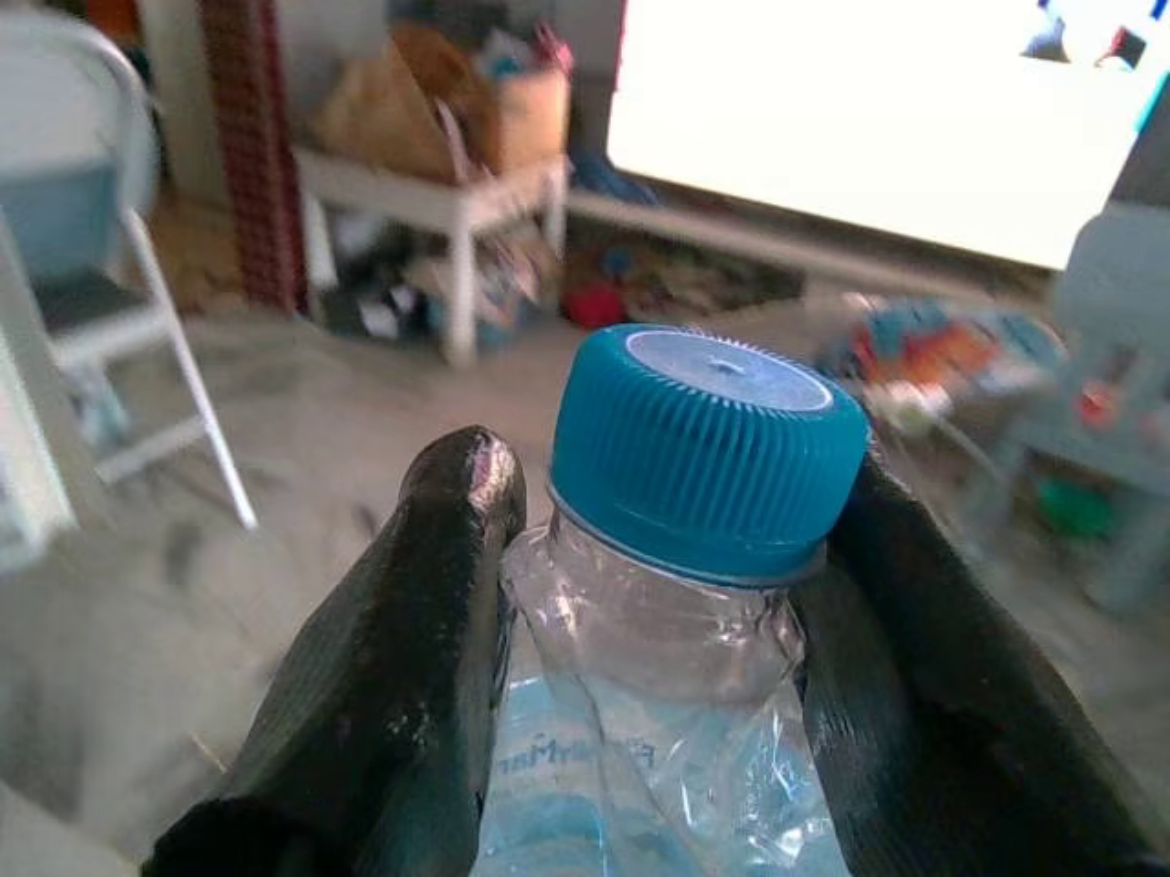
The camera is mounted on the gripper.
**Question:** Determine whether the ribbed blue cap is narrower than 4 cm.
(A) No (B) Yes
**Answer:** (B) Yes

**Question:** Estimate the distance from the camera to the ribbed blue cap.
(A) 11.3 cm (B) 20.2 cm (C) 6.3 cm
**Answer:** (C) 6.3 cm

